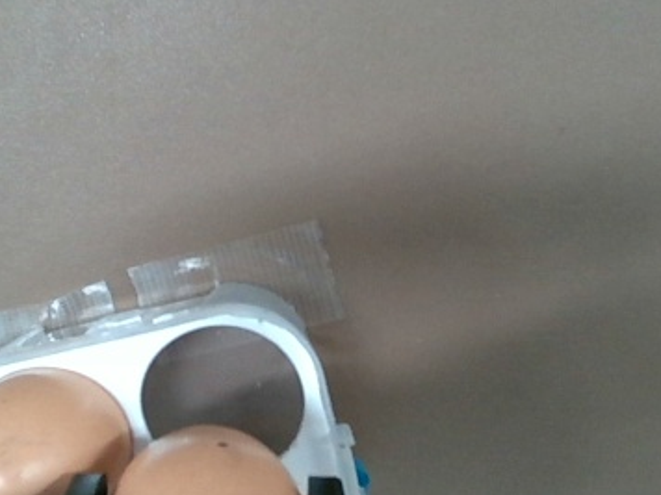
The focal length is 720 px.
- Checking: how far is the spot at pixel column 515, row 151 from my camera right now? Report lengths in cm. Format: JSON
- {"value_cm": 20.9}
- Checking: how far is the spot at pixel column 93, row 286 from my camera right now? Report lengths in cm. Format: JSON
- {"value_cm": 20.5}
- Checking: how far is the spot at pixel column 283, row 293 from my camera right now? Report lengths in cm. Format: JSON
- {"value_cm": 21.0}
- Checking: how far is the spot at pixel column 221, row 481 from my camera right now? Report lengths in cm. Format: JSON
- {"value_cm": 14.2}
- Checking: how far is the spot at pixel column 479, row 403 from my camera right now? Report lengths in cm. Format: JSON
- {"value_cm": 22.0}
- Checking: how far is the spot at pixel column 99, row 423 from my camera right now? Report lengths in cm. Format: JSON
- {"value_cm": 16.7}
